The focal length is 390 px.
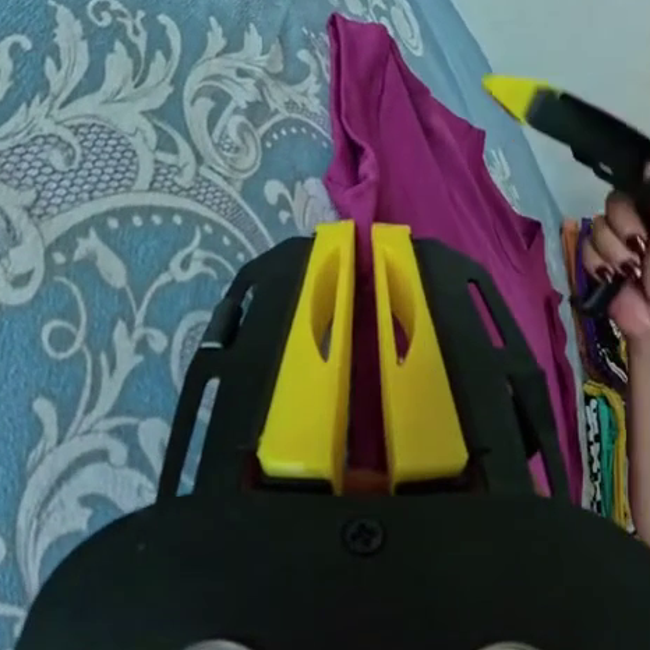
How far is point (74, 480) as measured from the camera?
0.159 meters

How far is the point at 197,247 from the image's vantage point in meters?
0.230

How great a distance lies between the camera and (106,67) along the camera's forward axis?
18.5 centimetres

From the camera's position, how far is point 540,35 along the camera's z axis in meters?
0.965

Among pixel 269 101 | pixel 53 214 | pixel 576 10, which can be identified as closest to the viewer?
pixel 53 214

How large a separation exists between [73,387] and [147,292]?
2.51 inches

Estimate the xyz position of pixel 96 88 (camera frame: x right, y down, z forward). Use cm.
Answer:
(-13.9, -12.9, 18.1)

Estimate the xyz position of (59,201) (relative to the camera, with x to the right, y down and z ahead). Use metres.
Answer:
(-0.136, -0.055, 0.167)

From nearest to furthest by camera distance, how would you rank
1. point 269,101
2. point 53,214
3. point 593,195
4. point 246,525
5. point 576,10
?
point 246,525 → point 53,214 → point 269,101 → point 576,10 → point 593,195

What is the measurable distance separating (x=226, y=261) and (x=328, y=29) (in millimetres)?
338

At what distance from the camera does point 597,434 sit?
122.4 centimetres

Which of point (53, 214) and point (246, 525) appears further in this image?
point (53, 214)

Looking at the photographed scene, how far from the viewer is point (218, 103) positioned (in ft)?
0.826

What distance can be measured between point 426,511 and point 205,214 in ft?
0.732

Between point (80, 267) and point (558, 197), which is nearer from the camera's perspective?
point (80, 267)

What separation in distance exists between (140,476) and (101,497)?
0.023 metres

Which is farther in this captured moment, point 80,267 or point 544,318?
point 544,318

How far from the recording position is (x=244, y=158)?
0.268 metres

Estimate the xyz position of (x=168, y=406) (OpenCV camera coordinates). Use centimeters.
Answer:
(-8.3, 4.5, 20.3)

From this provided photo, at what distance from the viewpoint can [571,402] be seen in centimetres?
96.2

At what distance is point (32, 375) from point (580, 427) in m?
1.470

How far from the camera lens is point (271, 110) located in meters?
0.296

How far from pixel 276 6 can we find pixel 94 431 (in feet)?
1.327
